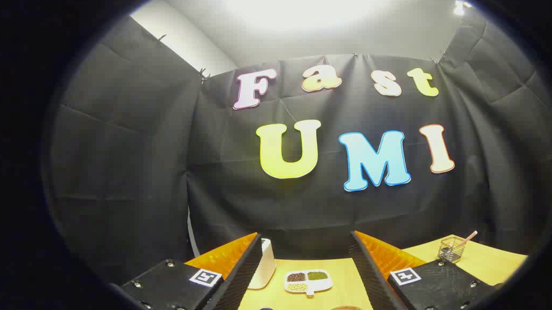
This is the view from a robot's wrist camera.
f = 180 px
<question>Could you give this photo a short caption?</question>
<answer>Colorful letters decorate a black backdrop behind a yellow table and a gripper.</answer>
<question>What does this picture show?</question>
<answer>It shows a wide-angle view of a gripper with orange parts and square black-and-white markers, facing a yellow table with a white divided dish and a black curtain with bright letters.</answer>
<question>Tell which is farther away: the worktop at x=334, y=293 or pixel x=321, y=241. Answer in a sentence.</question>
<answer>Of the worktop at x=334, y=293 and pixel x=321, y=241, the one with the larger depth is pixel x=321, y=241.</answer>
<question>What's the distance from my viewpoint to the point at x=264, y=270? Answer in a sentence.</question>
<answer>In camera coordinates, the point at x=264, y=270 has a depth of 16.3in.</answer>
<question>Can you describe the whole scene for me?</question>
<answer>Black fabric hangs around the space, with colorful letters reading "Fast UMI" on the back of it. Below is a yellow tabletop holding a white dish with filled compartments, a white object beside it, and a dark mesh-like holder on the right. Two gripper fingers with orange parts and black-and-white markers reach in from the bottom of the view.</answer>
<question>need distance the point at x=264, y=270 to pixel x=409, y=126
Answer in a sentence.</question>
<answer>The actual distance between the point at x=264, y=270 and pixel x=409, y=126 is close to 36.1in.</answer>
